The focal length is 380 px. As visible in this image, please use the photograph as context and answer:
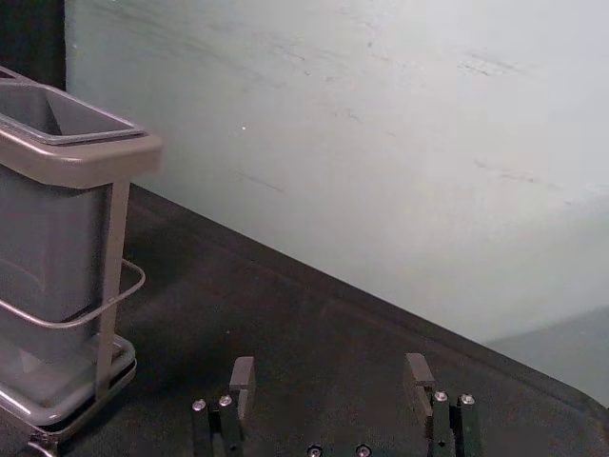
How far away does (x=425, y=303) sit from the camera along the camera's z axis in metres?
0.731

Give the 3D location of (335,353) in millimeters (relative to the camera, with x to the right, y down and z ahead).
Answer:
(27, 107, 323)

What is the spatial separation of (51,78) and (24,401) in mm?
784

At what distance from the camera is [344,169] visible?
0.685 m

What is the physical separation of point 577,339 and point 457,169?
0.376 metres

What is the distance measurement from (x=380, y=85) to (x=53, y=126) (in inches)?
20.95

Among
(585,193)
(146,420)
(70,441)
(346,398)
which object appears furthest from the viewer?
(585,193)

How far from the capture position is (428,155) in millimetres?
631

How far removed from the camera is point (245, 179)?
755 mm

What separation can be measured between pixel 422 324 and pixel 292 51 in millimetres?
493

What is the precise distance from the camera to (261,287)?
1.223ft

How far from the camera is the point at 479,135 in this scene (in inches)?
23.46

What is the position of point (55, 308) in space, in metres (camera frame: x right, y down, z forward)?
(-0.114, 0.037, 0.171)

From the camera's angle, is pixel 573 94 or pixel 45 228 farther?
pixel 573 94

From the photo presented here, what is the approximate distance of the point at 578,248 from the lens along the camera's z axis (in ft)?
1.992

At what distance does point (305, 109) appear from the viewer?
2.189 feet

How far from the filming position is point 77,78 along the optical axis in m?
0.793

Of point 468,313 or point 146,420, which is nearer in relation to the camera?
point 146,420

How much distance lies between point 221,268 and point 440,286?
0.476m

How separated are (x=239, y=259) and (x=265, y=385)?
0.160 meters

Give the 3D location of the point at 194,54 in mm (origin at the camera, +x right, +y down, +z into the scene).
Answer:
(-204, -326, 694)

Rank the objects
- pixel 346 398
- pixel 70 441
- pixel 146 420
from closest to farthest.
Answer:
pixel 70 441 → pixel 146 420 → pixel 346 398

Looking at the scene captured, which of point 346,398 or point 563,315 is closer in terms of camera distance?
point 346,398
